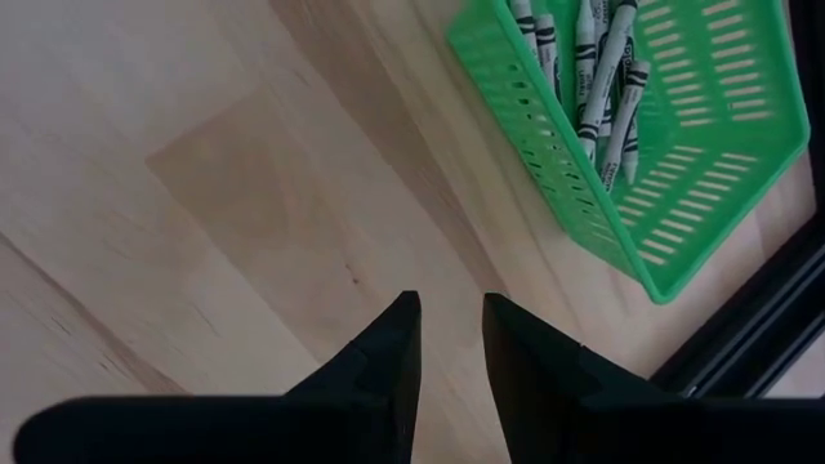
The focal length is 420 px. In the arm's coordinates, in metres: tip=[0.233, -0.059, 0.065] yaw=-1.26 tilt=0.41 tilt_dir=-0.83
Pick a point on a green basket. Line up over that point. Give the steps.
Green basket: at (723, 117)
Where the gripper would land: (372, 244)
Gap right in the image ≈ 0.176 m
Gap up in the image ≈ 0.058 m
Image right, in the arm's axes = (cos(yaw), sin(yaw)) = (cos(-1.26), sin(-1.26)) = (0.306, -0.952)
Image up, in the arm's axes = (-sin(yaw), cos(yaw)) = (0.952, 0.306)
Move = gap right × image right + gap up × image up = 0.176 × (0.306, -0.952) + 0.058 × (0.952, 0.306) = (0.109, -0.150) m
Goal = tip + move = (0.233, -0.059) + (0.109, -0.150) = (0.342, -0.209) m
Distance to move = √(0.109² + (-0.150)²) = 0.185 m
Lined up before the move (within 0.02 m)? 0.185 ≥ 0.02, so no
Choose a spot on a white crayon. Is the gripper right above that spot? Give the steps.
White crayon: at (640, 68)
Where the gripper would land: (372, 244)
Gap right in the image ≈ 0.125 m
Gap up in the image ≈ 0.079 m
Image right, in the arm's axes = (cos(yaw), sin(yaw)) = (cos(-1.26), sin(-1.26)) = (0.306, -0.952)
Image up, in the arm's axes = (-sin(yaw), cos(yaw)) = (0.952, 0.306)
Move = gap right × image right + gap up × image up = 0.125 × (0.306, -0.952) + 0.079 × (0.952, 0.306) = (0.113, -0.095) m
Goal = tip + move = (0.233, -0.059) + (0.113, -0.095) = (0.346, -0.154) m
Distance to move = √(0.113² + (-0.095)²) = 0.148 m
Lined up (within 0.02 m)? 0.148 ≥ 0.02, so no
